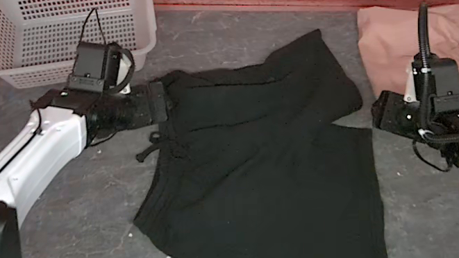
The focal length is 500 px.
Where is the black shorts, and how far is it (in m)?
(262, 164), 0.952 m
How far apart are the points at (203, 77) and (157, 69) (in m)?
0.106
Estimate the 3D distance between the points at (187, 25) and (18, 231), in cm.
78.3
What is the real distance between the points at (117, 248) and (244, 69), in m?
0.448
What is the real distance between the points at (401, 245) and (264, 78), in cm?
41.2
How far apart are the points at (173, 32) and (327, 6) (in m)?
0.393
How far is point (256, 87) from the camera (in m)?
1.048
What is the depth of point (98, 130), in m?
0.665
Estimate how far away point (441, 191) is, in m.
0.940
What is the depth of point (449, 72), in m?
0.714
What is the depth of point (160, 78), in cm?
108.1
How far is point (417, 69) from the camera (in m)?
0.737
